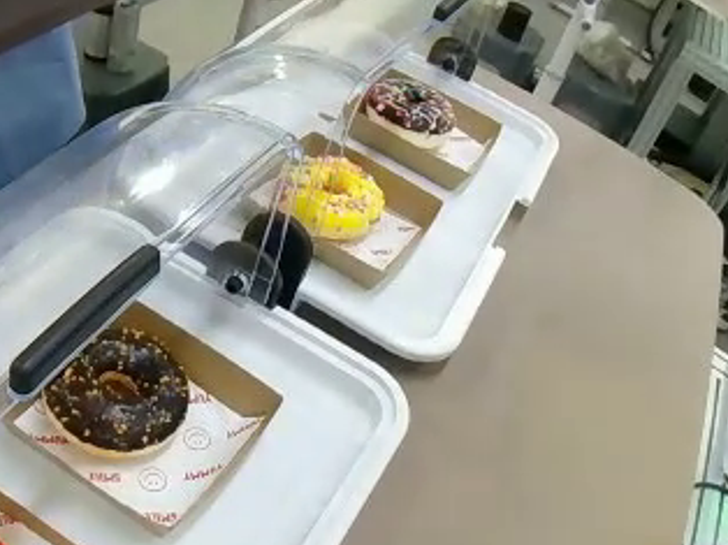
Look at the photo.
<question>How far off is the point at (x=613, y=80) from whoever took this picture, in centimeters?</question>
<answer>I'd say 269.8 cm.</answer>
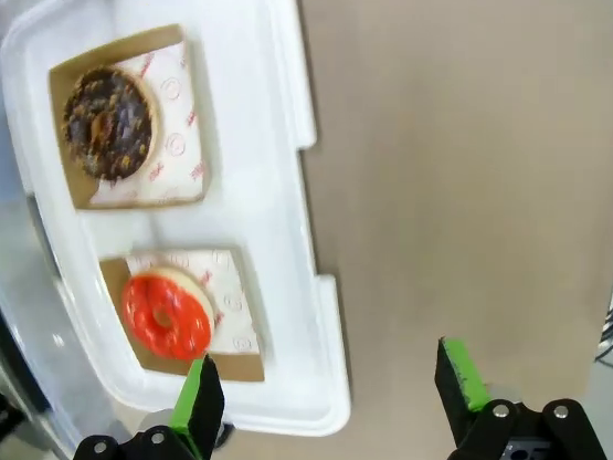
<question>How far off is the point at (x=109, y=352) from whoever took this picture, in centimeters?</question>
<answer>I'd say 41.2 cm.</answer>
